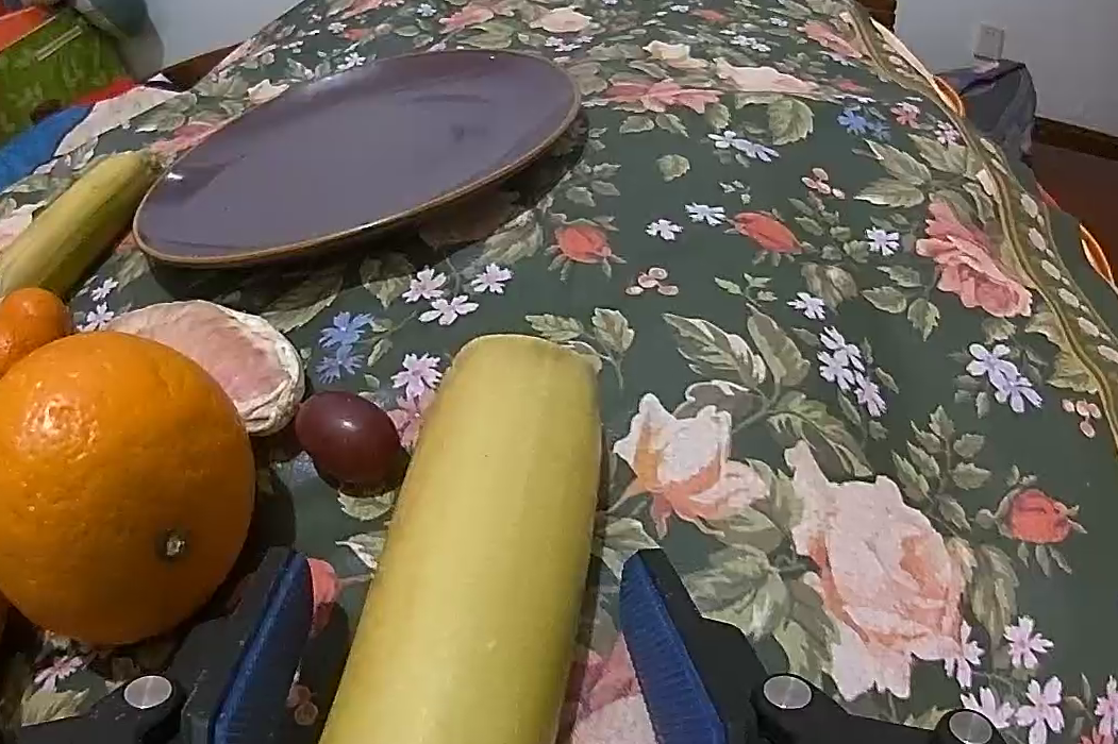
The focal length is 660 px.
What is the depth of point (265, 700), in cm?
8.5
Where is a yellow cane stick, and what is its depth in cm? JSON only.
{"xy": [471, 615], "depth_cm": 9.4}
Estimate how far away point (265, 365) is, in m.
0.163
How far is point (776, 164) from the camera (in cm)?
22.2
